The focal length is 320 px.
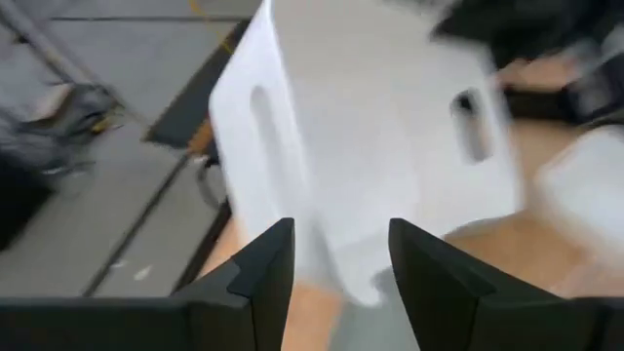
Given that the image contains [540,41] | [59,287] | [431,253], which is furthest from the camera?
[59,287]

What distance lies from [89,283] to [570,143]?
6.647 ft

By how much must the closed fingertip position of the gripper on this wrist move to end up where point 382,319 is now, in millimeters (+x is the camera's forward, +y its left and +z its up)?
(327, -85, -176)

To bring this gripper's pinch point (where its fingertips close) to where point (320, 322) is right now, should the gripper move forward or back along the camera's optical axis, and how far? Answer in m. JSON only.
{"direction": "forward", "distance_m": 0.353}

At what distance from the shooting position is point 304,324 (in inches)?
18.33

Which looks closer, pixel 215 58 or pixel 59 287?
pixel 59 287

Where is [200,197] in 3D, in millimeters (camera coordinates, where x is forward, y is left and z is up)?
(1785, 646, -104)

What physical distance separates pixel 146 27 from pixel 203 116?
5.590 ft

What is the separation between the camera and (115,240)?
1.736 m

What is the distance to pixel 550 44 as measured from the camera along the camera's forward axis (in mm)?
218

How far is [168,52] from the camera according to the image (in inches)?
106.41

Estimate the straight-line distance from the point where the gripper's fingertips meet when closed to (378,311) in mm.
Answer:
381

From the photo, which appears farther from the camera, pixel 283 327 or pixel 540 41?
pixel 540 41

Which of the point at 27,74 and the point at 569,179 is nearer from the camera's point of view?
the point at 569,179

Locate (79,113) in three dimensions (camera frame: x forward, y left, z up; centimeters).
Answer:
(241.4, 181.6, 50.6)

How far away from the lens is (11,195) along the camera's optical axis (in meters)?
1.867

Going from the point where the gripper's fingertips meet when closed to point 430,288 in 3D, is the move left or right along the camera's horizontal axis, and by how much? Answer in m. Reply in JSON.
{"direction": "right", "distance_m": 0.018}

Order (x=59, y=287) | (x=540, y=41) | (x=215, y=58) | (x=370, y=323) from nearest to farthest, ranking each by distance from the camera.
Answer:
(x=540, y=41), (x=370, y=323), (x=59, y=287), (x=215, y=58)

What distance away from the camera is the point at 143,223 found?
1.765 m

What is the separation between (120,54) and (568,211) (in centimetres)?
346.6

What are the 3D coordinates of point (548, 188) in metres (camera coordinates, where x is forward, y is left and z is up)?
(0.431, -0.323, -0.013)

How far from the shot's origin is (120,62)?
9.123ft

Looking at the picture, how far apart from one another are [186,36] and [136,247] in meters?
1.981

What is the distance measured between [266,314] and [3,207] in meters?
2.558

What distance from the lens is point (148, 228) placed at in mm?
1736

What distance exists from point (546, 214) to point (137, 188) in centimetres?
203.4

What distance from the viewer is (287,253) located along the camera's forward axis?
8.6 centimetres
